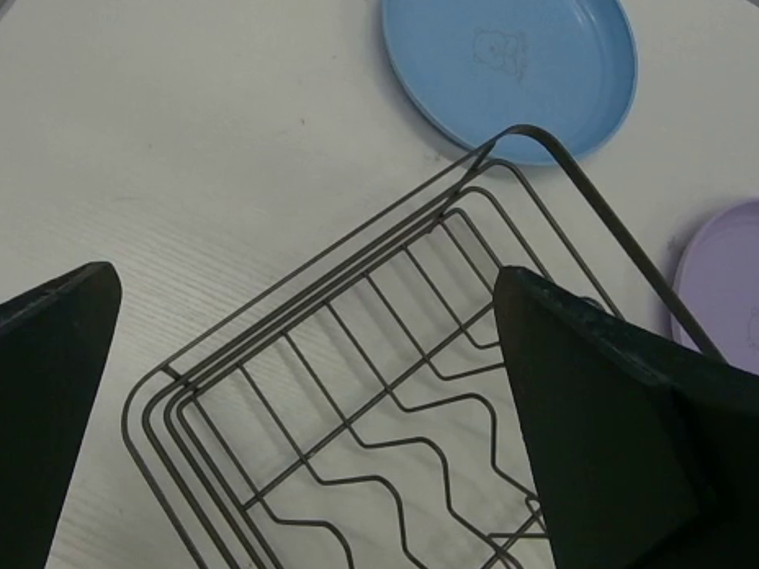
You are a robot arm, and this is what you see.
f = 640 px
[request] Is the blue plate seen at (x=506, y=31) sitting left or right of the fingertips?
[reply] right
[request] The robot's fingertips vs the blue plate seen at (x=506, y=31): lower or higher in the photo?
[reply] lower
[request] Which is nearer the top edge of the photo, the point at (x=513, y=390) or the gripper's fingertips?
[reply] the gripper's fingertips
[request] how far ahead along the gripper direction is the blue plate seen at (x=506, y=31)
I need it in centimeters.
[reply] 31.9 cm
